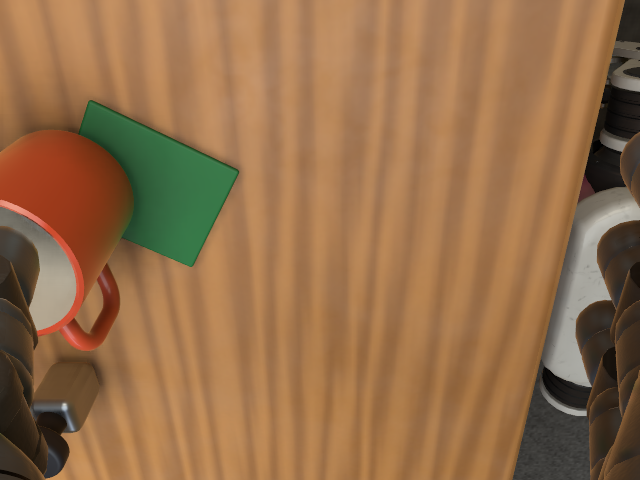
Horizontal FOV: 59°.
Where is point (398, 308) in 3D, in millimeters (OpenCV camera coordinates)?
(59, 51, 423)

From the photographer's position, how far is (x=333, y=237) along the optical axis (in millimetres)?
392

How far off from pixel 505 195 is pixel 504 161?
25mm

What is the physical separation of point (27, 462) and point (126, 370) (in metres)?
0.410

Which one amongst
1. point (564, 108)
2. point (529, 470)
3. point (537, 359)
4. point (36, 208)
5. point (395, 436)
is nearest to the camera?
point (36, 208)

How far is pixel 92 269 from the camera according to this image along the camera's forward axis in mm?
306

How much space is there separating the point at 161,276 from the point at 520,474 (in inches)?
62.46

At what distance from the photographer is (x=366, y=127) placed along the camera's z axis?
13.75 inches

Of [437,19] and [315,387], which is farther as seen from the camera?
[315,387]

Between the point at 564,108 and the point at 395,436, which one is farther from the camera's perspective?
the point at 395,436

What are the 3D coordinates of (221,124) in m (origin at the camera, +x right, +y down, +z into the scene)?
(-0.061, -0.072, 0.351)

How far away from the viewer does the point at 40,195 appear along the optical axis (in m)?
0.287

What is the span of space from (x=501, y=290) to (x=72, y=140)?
1.002 feet

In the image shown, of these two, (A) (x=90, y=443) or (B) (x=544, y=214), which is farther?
(A) (x=90, y=443)

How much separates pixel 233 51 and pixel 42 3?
0.356 feet

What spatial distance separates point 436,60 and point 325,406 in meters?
0.296

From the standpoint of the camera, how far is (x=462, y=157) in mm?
358

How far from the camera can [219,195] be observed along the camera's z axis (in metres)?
0.373

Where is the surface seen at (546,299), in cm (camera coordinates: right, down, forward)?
(16.6, 4.4, 41.6)

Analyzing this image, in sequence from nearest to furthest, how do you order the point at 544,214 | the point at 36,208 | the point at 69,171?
the point at 36,208 < the point at 69,171 < the point at 544,214

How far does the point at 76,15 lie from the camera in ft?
1.049

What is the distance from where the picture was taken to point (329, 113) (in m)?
0.345

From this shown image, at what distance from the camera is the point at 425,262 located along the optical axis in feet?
1.314
